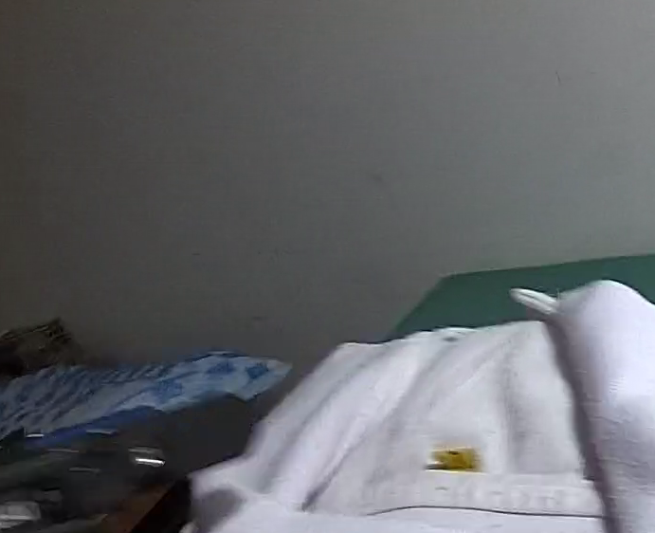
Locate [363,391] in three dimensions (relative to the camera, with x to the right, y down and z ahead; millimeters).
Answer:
(15, 52, 293)

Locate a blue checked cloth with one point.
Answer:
(102,394)

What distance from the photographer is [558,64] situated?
1.195ft

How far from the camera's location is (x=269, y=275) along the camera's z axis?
58.7 centimetres

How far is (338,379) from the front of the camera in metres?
0.319

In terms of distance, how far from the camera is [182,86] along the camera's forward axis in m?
0.541

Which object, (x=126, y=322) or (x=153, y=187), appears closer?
(x=153, y=187)

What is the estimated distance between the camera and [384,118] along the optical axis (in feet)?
1.478

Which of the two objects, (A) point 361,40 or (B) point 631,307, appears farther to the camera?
(A) point 361,40

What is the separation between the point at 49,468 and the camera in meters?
0.142

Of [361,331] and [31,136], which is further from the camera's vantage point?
[31,136]

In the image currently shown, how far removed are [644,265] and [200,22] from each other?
354 millimetres

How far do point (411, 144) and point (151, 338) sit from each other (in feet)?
1.352

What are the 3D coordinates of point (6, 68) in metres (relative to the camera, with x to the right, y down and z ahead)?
(-0.345, -0.217, 0.671)

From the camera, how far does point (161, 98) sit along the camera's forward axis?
1.843 feet

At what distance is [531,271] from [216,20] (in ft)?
0.940

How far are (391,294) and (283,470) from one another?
26.6cm

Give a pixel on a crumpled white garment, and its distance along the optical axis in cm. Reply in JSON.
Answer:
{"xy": [576, 450], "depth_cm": 20.3}

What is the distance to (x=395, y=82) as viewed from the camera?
17.04 inches
